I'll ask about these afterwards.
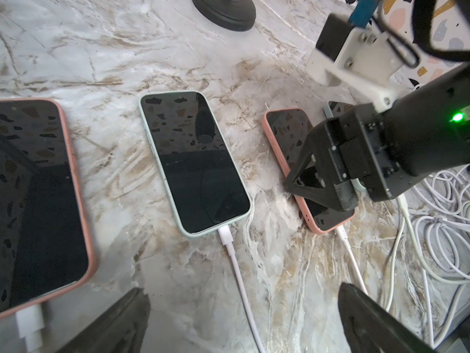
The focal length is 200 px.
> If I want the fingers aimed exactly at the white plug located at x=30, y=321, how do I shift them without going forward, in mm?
130 millimetres left; 36 millimetres down
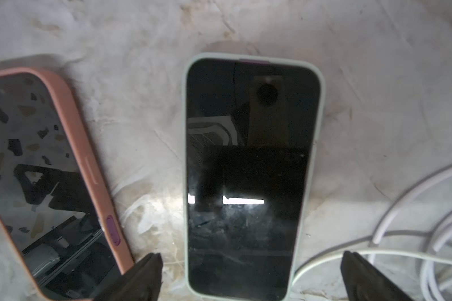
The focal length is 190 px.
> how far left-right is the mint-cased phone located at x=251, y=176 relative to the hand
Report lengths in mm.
2 millimetres left
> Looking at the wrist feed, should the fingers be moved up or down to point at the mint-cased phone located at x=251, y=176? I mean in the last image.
Up
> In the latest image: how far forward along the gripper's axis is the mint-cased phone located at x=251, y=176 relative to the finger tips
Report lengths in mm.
30 millimetres
